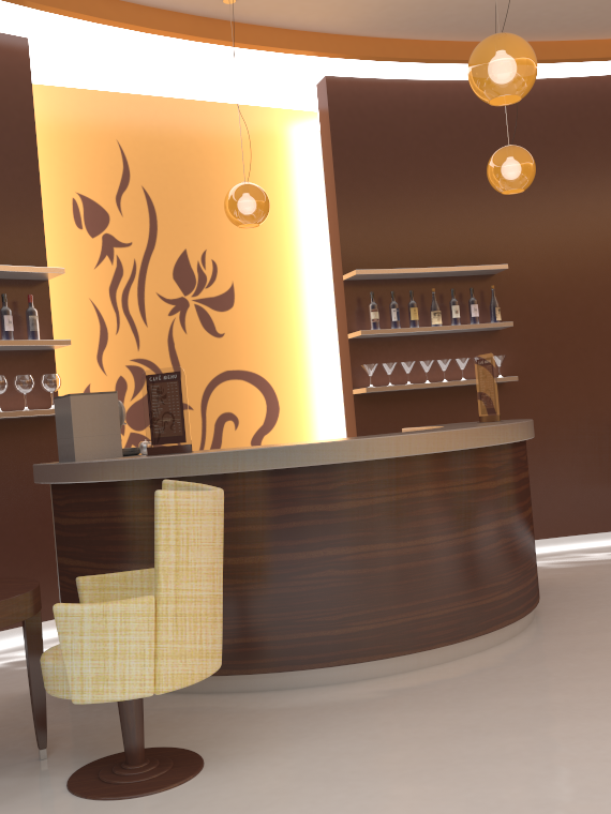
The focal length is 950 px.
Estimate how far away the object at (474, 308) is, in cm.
739.0
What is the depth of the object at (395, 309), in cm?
718.5
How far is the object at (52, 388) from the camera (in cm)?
590.5
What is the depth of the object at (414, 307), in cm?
724.1
